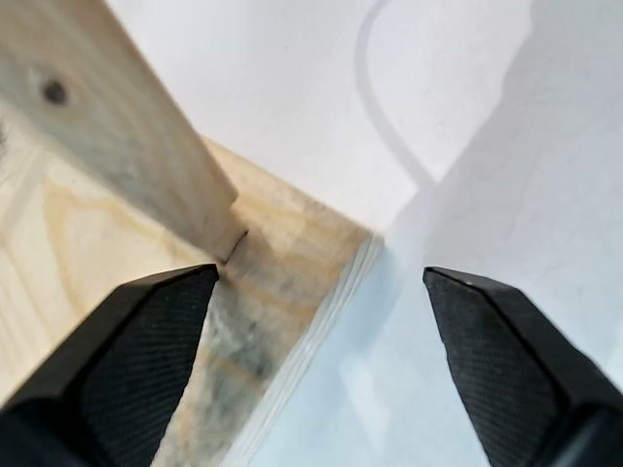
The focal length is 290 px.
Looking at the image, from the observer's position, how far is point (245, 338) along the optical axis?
3.68 inches

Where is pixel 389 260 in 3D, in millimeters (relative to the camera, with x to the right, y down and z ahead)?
(28, 2, 114)

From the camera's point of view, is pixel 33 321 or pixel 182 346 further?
pixel 33 321

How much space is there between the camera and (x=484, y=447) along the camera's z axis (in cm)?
6.6

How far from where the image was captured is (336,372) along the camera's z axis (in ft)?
0.355

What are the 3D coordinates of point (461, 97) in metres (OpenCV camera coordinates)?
(0.060, -0.066, 0.124)

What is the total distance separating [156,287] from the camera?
0.068m

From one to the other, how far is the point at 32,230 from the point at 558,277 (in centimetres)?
22.3

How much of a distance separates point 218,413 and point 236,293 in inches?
1.53

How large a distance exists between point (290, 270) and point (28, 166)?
152 millimetres

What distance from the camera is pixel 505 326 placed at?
61 mm

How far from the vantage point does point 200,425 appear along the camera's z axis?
0.096 metres

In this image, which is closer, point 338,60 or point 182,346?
point 182,346

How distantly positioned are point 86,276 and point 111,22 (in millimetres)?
103

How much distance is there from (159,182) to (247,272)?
0.125ft

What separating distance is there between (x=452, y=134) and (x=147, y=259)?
12.9cm

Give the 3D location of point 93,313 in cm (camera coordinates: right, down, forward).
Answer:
(-4.6, 1.2, 6.1)

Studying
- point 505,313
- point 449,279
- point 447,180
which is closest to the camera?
point 505,313

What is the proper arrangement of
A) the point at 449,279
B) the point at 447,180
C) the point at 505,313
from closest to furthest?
1. the point at 505,313
2. the point at 449,279
3. the point at 447,180

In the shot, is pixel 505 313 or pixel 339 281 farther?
pixel 339 281

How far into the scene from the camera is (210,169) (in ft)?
0.285

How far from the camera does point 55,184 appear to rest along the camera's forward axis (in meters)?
0.136

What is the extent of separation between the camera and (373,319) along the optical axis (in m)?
0.110
